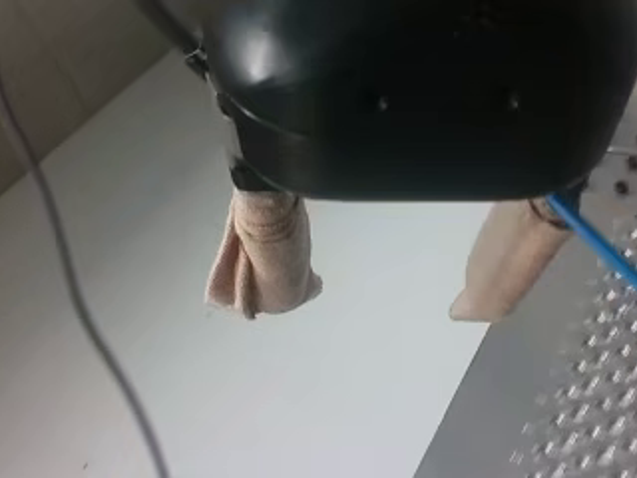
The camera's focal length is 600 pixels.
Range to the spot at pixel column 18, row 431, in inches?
approximately 55.2 in

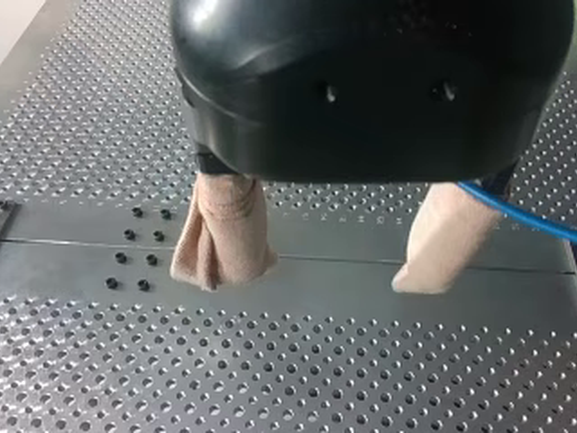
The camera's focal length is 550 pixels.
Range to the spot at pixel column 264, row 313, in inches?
approximately 19.8 in

